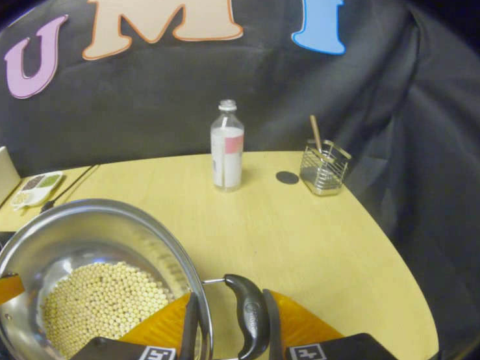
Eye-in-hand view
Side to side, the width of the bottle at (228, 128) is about 0.06m.
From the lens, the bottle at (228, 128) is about 0.35m away.
